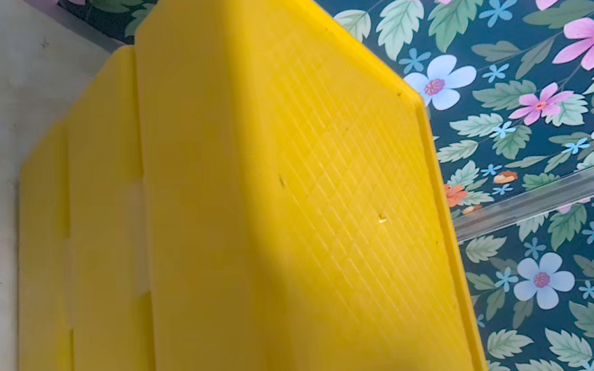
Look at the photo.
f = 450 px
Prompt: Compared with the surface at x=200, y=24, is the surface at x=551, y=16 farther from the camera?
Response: yes

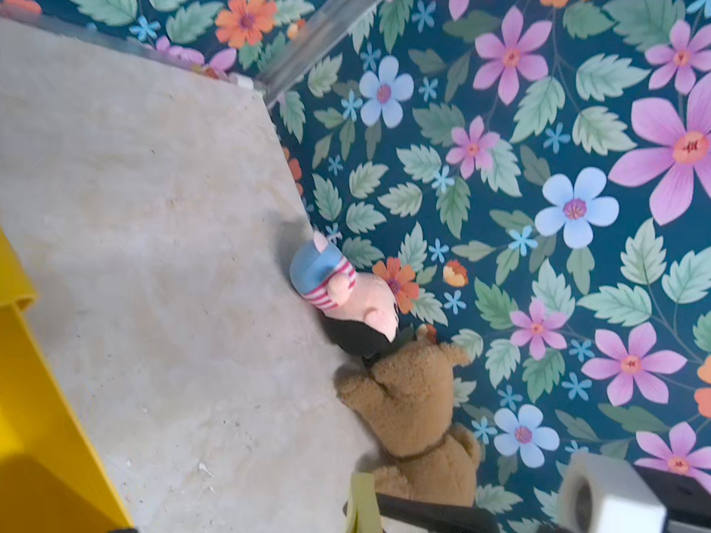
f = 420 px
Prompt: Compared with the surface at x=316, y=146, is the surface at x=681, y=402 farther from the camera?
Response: no

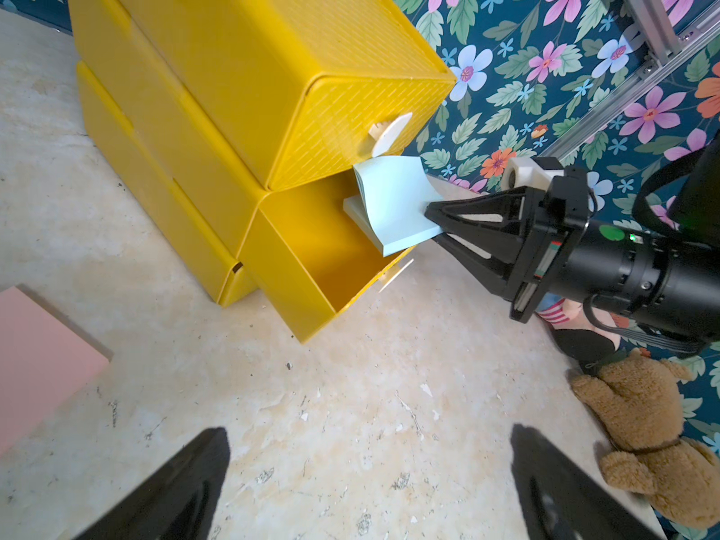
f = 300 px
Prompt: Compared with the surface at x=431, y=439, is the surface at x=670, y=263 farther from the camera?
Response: no

